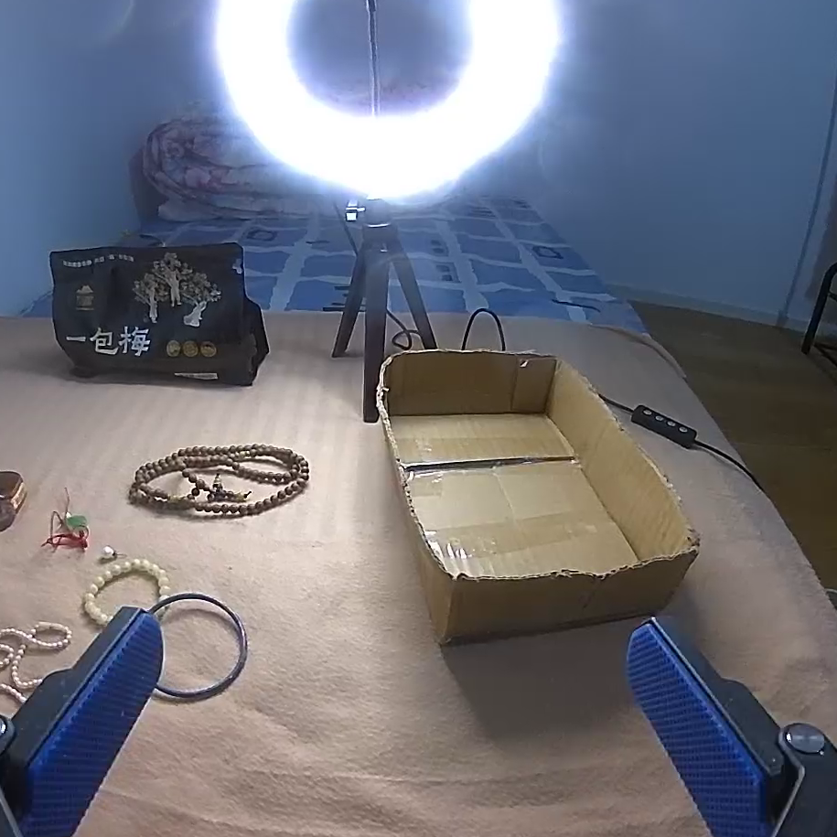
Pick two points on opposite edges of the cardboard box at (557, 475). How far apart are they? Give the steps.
True span ≈ 18.2 cm
Edges: (409, 513), (644, 453)
Span in pixels = √((644 - 409)² + (513 - 453)²) = 243 px
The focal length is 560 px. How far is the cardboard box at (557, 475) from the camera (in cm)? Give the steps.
Depth = focal length · true span / span in pixels = 560 · 18.2 / 243 = 41.9 cm
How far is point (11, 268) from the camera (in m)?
0.746
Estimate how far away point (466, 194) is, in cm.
159.1
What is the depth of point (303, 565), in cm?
37.0
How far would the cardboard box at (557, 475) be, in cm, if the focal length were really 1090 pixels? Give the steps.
Depth = focal length · true span / span in pixels = 1090 · 18.2 / 243 = 81.6 cm
